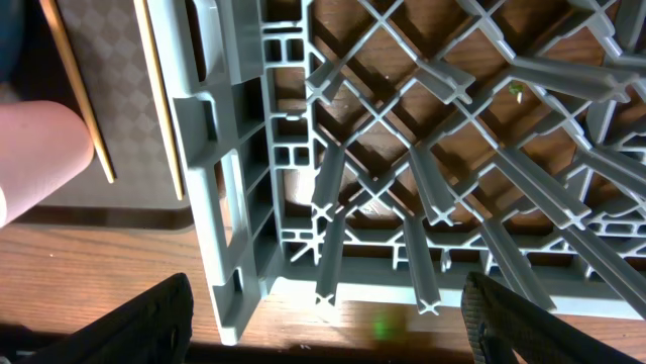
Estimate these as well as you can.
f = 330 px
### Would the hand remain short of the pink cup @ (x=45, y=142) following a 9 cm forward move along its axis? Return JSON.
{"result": true}

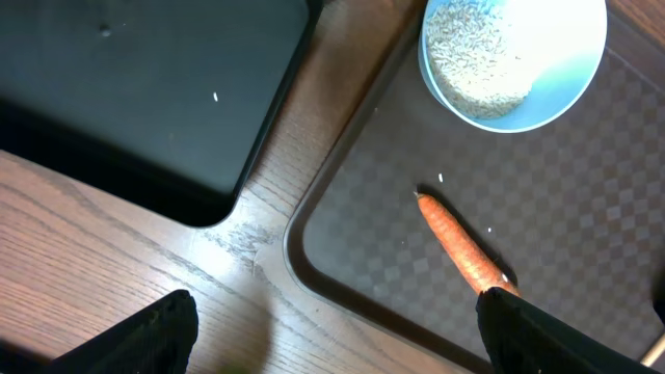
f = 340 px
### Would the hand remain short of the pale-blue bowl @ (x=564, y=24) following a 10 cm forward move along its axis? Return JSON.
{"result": true}

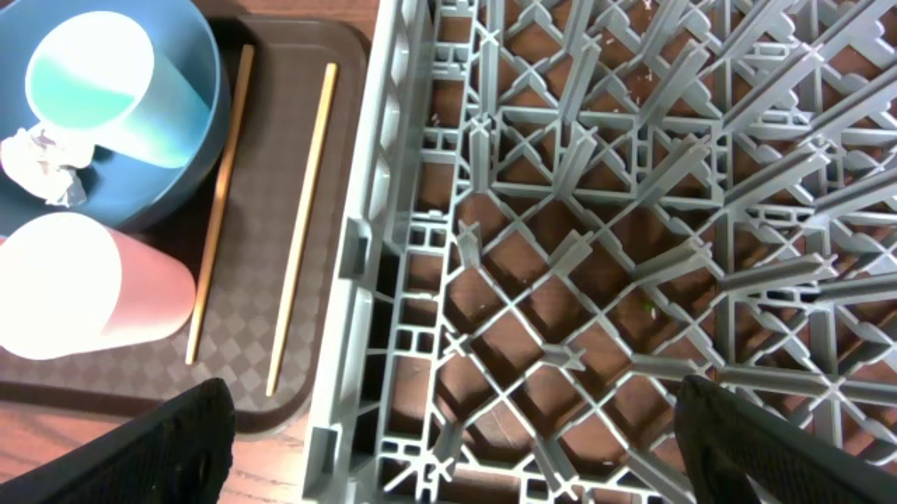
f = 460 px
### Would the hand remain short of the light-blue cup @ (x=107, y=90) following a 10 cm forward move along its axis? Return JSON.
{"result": true}

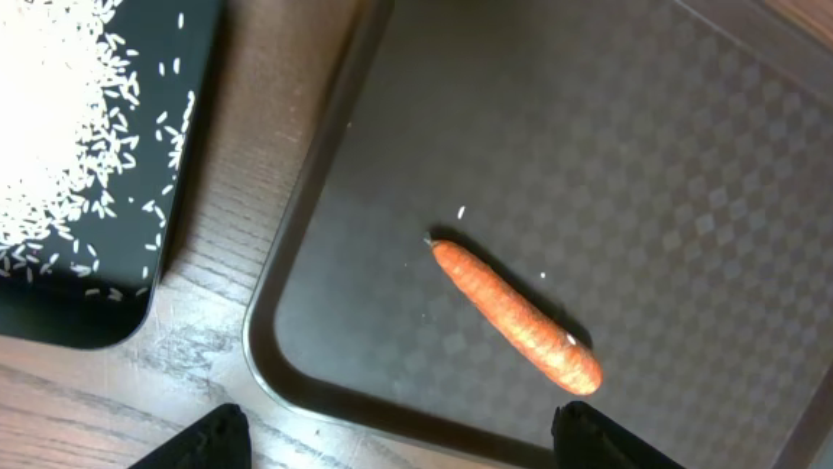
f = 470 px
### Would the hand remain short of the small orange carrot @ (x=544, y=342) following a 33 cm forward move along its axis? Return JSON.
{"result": false}

